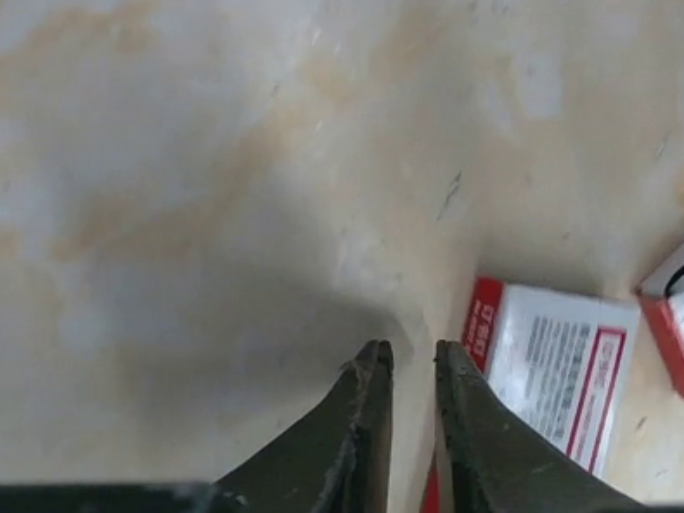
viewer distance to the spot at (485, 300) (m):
0.156
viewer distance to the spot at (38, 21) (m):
0.117
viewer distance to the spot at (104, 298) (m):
0.128
